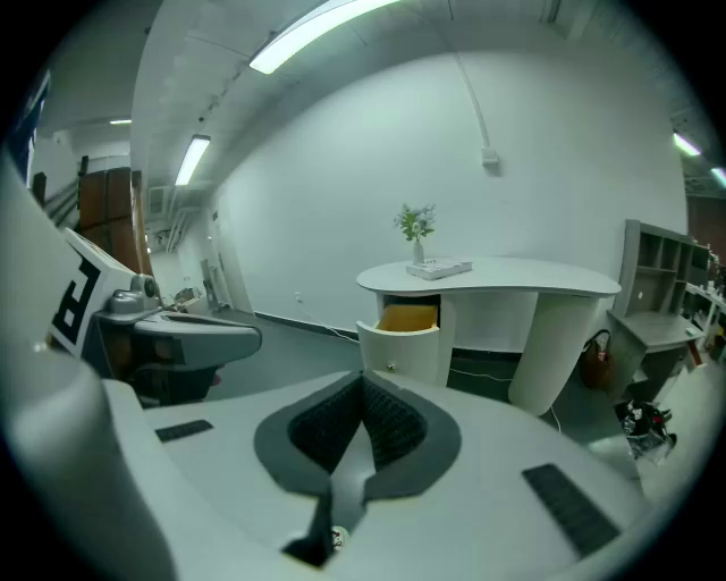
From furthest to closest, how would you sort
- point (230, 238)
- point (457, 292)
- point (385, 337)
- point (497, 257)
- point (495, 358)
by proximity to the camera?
1. point (230, 238)
2. point (495, 358)
3. point (497, 257)
4. point (457, 292)
5. point (385, 337)

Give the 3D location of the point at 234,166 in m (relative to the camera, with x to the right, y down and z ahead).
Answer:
(-1.768, -1.674, 1.734)

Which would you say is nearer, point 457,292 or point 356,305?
point 457,292

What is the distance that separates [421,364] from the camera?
0.448m

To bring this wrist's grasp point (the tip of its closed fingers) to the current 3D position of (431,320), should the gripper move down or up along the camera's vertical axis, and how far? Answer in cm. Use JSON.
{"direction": "down", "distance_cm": 9.0}

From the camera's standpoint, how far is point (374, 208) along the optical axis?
1122 mm

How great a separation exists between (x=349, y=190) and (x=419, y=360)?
1.194 m

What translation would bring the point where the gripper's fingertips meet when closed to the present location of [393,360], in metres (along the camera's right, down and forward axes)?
(0.092, 0.150, 0.349)

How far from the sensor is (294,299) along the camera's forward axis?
1817 millimetres

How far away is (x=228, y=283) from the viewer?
265.0 cm

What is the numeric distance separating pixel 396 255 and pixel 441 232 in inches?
13.26

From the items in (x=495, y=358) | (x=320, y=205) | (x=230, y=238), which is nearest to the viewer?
(x=495, y=358)

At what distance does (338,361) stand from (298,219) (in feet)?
4.260

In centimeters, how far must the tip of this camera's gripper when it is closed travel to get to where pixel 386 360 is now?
39.8

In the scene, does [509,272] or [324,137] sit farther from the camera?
[324,137]

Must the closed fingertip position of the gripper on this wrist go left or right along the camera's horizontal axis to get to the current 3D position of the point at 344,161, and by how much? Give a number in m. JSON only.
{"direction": "left", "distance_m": 0.131}

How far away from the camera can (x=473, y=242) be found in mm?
911

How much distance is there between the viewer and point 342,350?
147.5 cm

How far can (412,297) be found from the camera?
0.757 m

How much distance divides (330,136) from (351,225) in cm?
75.5

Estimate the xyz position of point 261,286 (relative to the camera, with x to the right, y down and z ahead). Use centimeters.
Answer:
(-134.6, -1.6, 209.0)

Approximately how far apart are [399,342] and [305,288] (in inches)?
55.99

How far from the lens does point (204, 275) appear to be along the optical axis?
282.0 cm

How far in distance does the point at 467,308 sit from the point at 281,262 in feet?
5.790

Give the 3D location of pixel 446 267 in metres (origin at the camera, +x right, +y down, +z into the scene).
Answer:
(0.331, -0.081, 0.638)

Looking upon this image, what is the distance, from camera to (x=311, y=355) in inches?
56.73

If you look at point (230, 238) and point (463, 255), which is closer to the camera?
point (463, 255)
